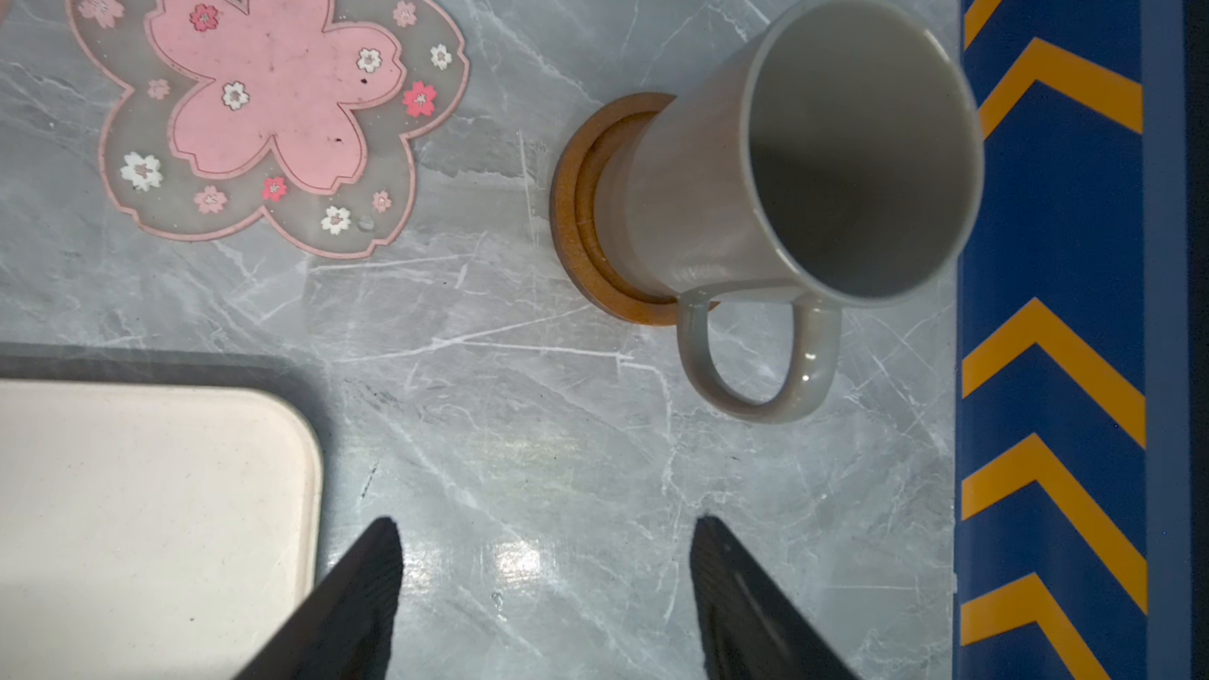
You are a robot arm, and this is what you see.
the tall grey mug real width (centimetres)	8
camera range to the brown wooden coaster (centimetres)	23
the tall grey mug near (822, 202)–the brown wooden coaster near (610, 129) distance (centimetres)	10
